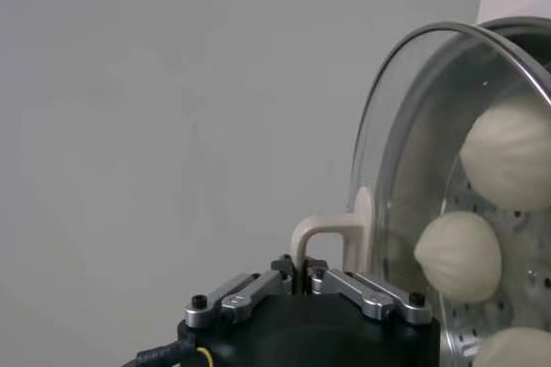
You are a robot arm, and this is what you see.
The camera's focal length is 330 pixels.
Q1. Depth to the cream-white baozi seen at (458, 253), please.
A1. 25.6 centimeters

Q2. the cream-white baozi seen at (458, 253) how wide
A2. 6.2 centimeters

